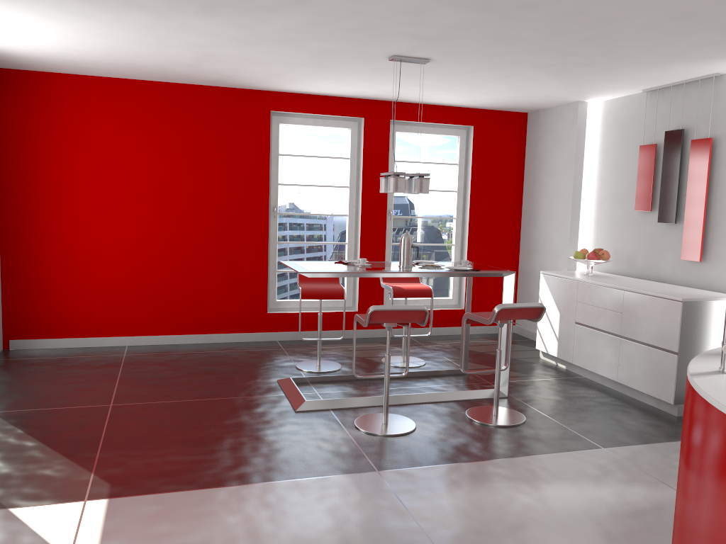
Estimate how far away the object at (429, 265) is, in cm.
502.6
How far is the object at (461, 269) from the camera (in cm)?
484.8
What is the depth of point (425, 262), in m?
5.316
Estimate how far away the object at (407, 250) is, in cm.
496.4
